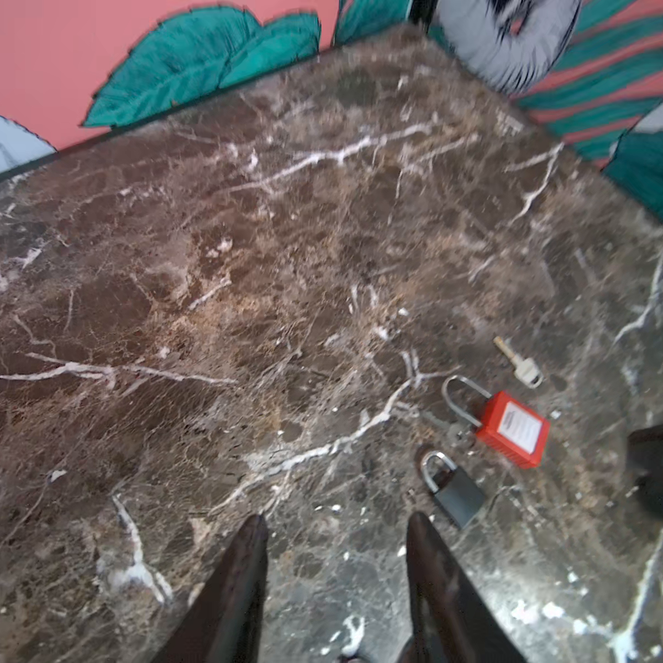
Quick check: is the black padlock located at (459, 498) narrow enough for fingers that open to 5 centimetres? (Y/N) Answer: Y.
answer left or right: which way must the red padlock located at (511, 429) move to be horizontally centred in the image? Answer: Left.
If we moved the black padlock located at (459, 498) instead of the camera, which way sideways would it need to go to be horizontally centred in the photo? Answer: Left.
